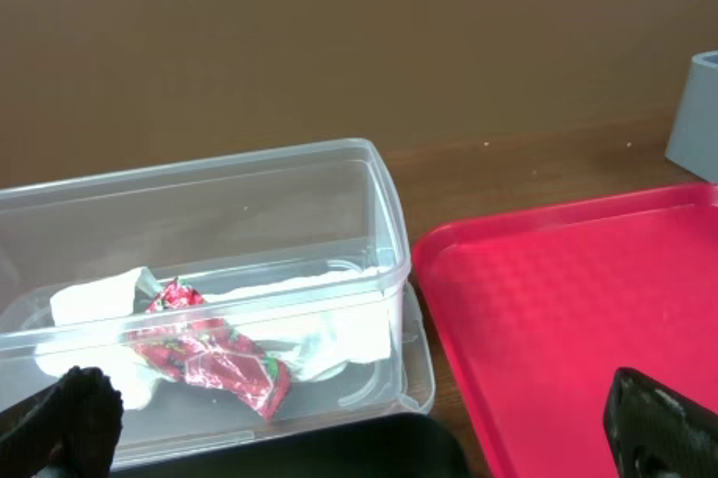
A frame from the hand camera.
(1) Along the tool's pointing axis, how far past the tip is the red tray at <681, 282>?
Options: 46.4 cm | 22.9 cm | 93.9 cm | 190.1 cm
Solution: 22.9 cm
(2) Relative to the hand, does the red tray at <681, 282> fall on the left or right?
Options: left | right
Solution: right
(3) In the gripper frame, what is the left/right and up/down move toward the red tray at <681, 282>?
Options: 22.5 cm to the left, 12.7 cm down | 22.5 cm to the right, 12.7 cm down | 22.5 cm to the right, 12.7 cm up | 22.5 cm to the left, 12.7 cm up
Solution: 22.5 cm to the right, 12.7 cm down
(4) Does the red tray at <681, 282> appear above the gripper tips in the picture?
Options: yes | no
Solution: yes
